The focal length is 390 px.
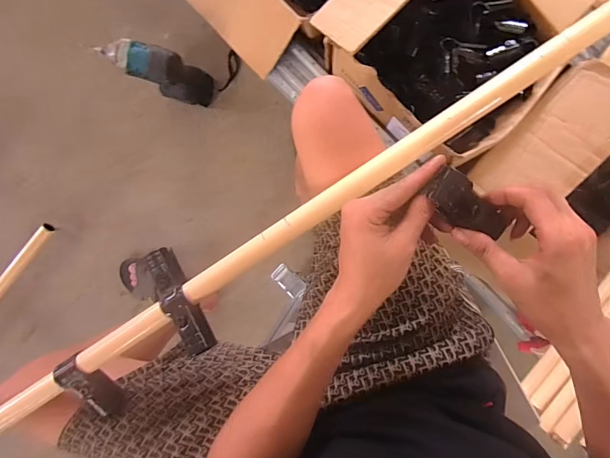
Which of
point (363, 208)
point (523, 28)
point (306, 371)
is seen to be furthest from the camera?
point (523, 28)

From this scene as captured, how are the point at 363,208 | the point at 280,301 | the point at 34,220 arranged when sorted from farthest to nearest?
the point at 34,220
the point at 280,301
the point at 363,208

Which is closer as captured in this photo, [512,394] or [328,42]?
[512,394]

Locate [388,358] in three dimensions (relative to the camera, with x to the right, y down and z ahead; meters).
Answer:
(0.100, 0.152, 0.449)

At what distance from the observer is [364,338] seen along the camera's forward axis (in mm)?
461

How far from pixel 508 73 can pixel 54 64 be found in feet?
3.38

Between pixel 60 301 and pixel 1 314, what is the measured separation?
0.406 feet

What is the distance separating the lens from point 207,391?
52.4 cm

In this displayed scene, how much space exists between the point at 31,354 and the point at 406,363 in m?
1.15

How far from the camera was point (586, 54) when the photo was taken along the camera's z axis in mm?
645

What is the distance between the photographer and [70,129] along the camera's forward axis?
1.04 metres

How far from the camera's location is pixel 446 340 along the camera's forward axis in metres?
0.44

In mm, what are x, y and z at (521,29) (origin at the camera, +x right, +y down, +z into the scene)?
(371, -341, 633)

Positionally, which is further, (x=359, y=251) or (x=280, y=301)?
(x=280, y=301)

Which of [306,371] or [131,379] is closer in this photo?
[306,371]

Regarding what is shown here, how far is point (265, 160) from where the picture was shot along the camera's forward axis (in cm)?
102.0

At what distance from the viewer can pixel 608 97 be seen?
0.59 meters

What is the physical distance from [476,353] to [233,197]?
74.2cm

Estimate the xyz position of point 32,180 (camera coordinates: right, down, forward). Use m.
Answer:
(-0.694, -0.125, 1.068)

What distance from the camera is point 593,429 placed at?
1.075ft

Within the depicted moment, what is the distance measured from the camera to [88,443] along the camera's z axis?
1.646 ft

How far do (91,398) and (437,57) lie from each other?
74.6 centimetres

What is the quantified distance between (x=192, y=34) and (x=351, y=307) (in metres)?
0.80
